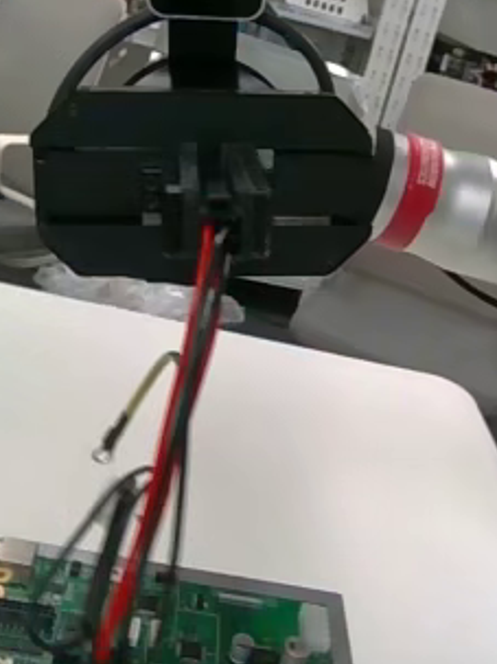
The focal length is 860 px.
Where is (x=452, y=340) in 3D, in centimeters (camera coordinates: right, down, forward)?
(48.4, 2.0, 202.4)

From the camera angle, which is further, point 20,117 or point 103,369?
point 20,117

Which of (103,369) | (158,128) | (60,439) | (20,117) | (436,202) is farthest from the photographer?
(20,117)

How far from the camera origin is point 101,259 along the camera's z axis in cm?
30.2

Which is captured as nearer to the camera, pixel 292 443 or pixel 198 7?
pixel 198 7

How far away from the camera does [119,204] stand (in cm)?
29.7

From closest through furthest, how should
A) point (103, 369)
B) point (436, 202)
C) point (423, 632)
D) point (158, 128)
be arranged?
point (158, 128)
point (436, 202)
point (423, 632)
point (103, 369)

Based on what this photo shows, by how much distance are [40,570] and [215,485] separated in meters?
0.361

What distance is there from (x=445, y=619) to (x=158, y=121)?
1.741 ft

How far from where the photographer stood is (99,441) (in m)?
0.800

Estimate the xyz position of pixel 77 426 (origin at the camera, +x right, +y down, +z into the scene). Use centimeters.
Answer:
(-15.8, 8.7, 81.4)

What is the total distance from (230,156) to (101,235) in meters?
0.055

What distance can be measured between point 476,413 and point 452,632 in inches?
15.56

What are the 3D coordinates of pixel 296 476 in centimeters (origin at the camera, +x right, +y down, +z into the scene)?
(4.6, 13.6, 81.9)

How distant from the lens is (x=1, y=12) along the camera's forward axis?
2100 millimetres

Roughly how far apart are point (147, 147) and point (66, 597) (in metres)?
0.228

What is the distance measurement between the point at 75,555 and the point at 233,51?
25.9 centimetres

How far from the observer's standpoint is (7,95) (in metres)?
2.018

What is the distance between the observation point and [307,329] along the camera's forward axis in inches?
78.92

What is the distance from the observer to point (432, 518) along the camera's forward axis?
0.807 meters

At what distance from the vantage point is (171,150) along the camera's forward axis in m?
0.292

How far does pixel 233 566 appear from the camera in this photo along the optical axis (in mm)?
684

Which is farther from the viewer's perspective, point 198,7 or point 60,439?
point 60,439
